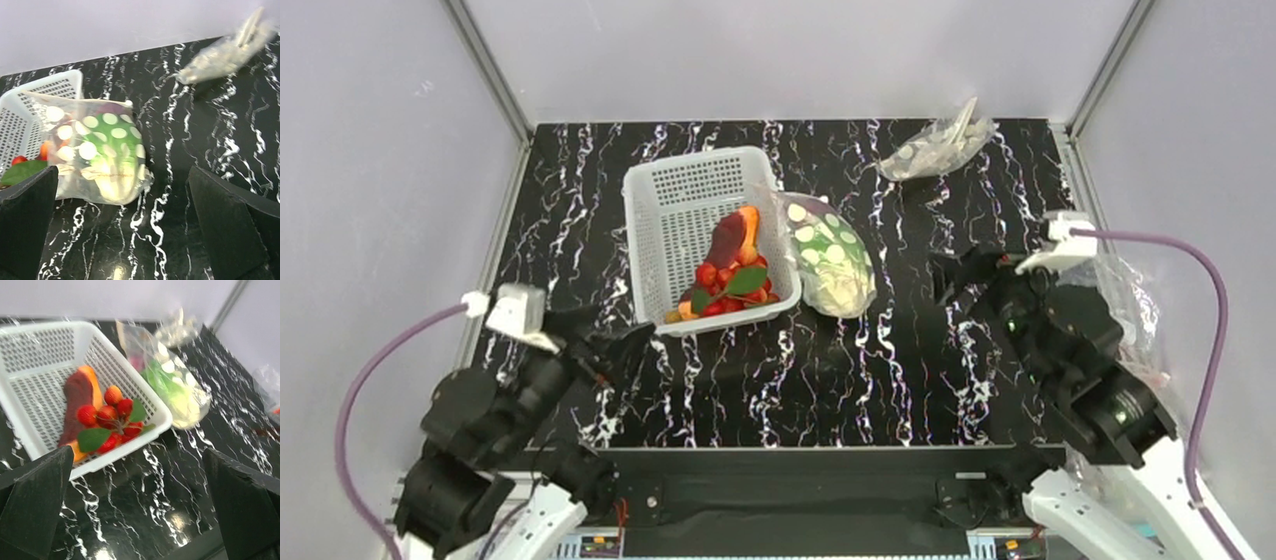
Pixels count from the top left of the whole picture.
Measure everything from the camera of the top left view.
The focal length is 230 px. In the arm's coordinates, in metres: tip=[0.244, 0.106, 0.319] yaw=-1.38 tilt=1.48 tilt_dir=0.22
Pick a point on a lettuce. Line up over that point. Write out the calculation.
Lettuce: at (112, 168)
Where the gripper would land: (187, 250)
Gap right in the image ≈ -0.092 m
Gap up in the image ≈ 0.115 m
Image right, in the arm's axes = (cos(yaw), sin(yaw)) = (cos(-1.38), sin(-1.38)) = (0.190, -0.982)
Image up, in the arm's axes = (-sin(yaw), cos(yaw)) = (0.982, 0.190)
Move = gap right × image right + gap up × image up = -0.092 × (0.190, -0.982) + 0.115 × (0.982, 0.190) = (0.095, 0.112) m
New position = tip + move = (0.244, 0.106) + (0.095, 0.112) = (0.339, 0.218) m
Length of the move = √(0.095² + 0.112²) = 0.147 m
Lined up already (within 0.02 m)? 0.147 ≥ 0.02, so no
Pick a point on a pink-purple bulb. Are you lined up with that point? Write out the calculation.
Pink-purple bulb: at (109, 108)
Where the gripper would land: (187, 250)
Gap right in the image ≈ -0.104 m
Gap up in the image ≈ 0.260 m
Image right, in the arm's axes = (cos(yaw), sin(yaw)) = (cos(-1.38), sin(-1.38)) = (0.190, -0.982)
Image up, in the arm's axes = (-sin(yaw), cos(yaw)) = (0.982, 0.190)
Move = gap right × image right + gap up × image up = -0.104 × (0.190, -0.982) + 0.260 × (0.982, 0.190) = (0.236, 0.152) m
New position = tip + move = (0.244, 0.106) + (0.236, 0.152) = (0.480, 0.258) m
Length of the move = √(0.236² + 0.152²) = 0.281 m
Lined up (within 0.02 m)? 0.281 ≥ 0.02, so no
